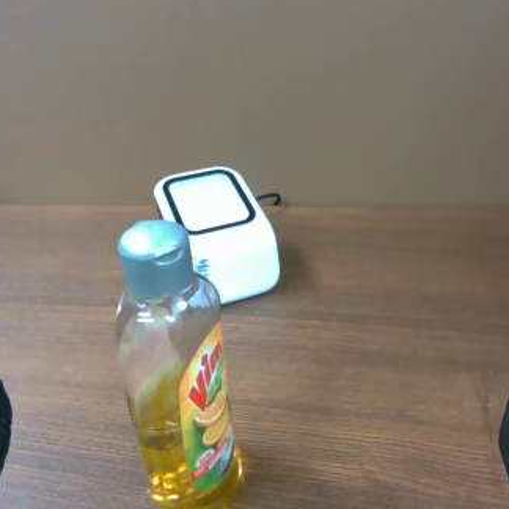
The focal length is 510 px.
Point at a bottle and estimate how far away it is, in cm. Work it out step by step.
Position in the image: (172, 354)
Edge pixels: (123, 372), (224, 359)
Apparent size = sqrt((224 - 123)**2 + (372 - 359)**2) = 102 px
True size ~ 4.8 cm
Depth = focal length * true size / apparent size = 510 * 4.8 / 102 = 24.0 cm
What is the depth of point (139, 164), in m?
0.654
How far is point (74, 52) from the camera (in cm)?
60.0
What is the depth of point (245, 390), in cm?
36.2
